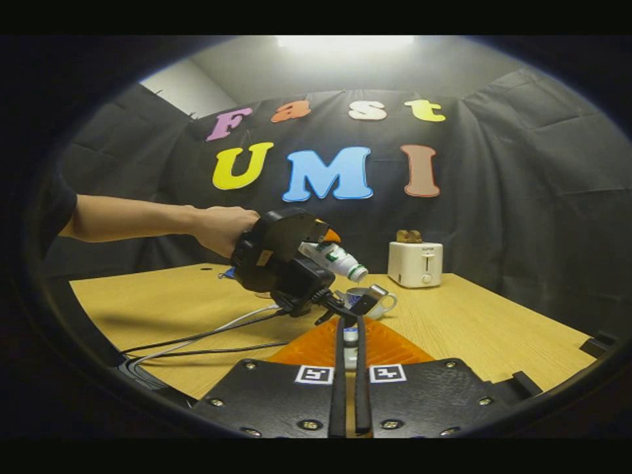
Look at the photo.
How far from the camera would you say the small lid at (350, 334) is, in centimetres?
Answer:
Approx. 11.1 centimetres
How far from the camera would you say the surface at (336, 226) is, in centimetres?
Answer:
Approx. 78.6 centimetres
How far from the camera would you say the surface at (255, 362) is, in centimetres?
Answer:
Approx. 6.9 centimetres
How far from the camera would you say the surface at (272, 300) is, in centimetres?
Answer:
Approx. 43.3 centimetres
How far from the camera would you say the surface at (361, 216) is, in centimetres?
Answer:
Approx. 77.2 centimetres
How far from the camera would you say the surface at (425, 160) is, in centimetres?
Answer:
Approx. 73.1 centimetres
